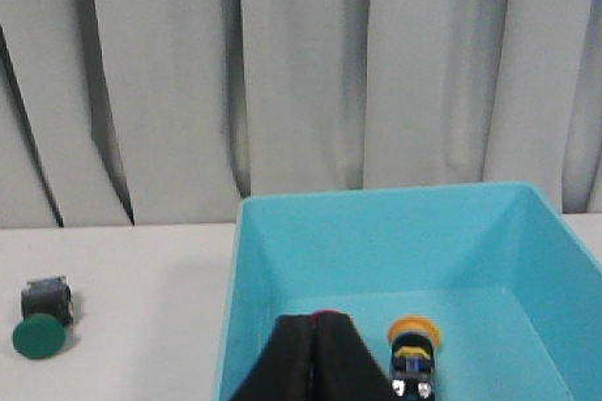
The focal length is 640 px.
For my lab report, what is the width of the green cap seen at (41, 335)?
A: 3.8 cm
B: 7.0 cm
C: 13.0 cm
A
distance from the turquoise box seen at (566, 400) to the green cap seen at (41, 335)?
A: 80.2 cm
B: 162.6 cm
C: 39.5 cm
C
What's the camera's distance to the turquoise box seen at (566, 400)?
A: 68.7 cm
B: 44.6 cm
B
